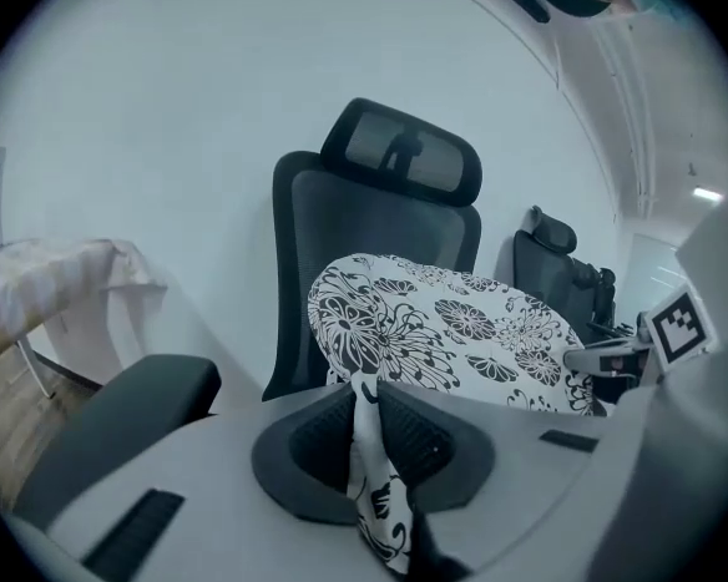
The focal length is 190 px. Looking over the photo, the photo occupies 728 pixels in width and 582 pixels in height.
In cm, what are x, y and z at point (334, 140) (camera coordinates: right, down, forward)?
(-4.2, -21.7, 22.7)

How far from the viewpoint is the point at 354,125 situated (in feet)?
0.730

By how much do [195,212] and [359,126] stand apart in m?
0.281

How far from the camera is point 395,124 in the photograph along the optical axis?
0.234 m

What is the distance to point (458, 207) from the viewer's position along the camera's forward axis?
0.320m

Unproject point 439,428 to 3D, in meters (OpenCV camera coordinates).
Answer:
(0.028, 0.051, 0.058)

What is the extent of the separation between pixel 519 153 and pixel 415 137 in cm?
43.0

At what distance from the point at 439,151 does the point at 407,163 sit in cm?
6.8

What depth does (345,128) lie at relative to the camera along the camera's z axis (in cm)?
22.3

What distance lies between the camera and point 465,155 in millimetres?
277

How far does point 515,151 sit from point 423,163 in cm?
40.7

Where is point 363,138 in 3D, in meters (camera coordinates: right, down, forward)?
(-0.001, -0.225, 0.235)

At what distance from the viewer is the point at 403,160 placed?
0.263 m

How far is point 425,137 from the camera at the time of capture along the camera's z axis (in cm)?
25.2

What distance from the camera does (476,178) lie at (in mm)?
300

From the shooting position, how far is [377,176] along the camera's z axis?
0.875 ft
